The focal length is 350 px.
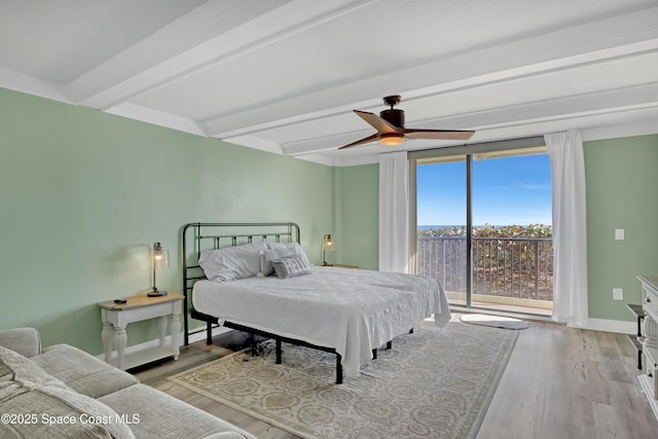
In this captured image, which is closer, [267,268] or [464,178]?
[267,268]

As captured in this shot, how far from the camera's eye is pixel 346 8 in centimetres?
175

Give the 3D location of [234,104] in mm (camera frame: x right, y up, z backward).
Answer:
(-977, 1196, -3637)

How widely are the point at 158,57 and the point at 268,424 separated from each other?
2.54 metres

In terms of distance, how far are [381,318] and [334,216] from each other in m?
3.68

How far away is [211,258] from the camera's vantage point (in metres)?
4.05

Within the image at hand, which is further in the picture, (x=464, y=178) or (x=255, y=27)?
(x=464, y=178)

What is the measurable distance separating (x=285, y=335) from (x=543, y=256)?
14.9 ft

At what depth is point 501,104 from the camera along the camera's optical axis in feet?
12.1

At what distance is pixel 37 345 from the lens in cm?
224

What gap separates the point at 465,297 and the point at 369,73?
14.8ft

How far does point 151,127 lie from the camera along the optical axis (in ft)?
12.3

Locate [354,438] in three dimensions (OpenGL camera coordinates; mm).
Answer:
(157, -1367, -2186)

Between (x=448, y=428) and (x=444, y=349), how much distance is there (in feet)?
4.91

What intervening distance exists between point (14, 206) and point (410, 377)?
3562 mm

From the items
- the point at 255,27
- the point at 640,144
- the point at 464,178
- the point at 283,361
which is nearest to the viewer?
the point at 255,27

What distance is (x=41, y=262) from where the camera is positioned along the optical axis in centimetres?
295

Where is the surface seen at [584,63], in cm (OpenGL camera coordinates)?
(173, 106, -237)

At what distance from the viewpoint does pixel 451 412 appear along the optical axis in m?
2.48

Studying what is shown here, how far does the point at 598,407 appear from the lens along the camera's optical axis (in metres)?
2.53

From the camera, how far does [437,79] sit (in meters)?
2.65

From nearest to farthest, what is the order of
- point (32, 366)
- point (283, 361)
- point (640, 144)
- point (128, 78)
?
1. point (32, 366)
2. point (128, 78)
3. point (283, 361)
4. point (640, 144)

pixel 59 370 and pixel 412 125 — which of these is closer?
pixel 59 370
